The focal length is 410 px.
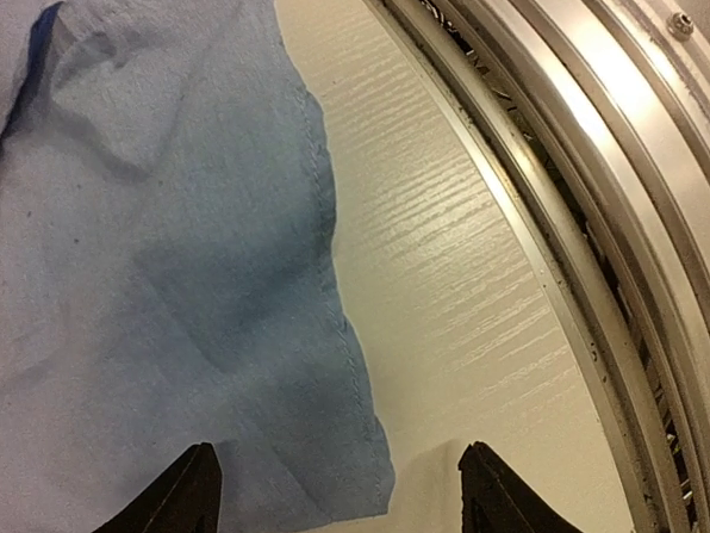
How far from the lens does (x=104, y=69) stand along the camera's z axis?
0.14 m

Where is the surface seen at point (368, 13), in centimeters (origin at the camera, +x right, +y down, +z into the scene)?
(0.6, -9.5, 13.3)

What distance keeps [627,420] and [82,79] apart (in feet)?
0.82

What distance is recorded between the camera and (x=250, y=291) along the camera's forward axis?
121 millimetres

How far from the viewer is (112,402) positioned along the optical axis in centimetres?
12.3

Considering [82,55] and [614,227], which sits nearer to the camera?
[614,227]

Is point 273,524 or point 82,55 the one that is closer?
point 273,524

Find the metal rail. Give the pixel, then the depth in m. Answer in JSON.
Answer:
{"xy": [612, 219], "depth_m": 0.114}

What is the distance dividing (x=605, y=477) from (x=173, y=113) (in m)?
0.20

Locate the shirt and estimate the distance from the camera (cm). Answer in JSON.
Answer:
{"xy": [148, 279], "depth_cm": 12.5}

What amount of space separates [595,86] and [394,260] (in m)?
0.09

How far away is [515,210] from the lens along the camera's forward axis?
121 mm

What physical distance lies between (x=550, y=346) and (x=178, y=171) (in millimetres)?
137

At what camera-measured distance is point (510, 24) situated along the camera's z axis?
4.69 inches

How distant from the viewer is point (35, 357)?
0.420 ft

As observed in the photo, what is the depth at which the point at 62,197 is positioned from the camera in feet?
0.44

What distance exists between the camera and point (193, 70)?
0.13 metres

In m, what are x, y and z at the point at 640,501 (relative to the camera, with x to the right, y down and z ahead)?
(0.105, 0.086, 0.106)
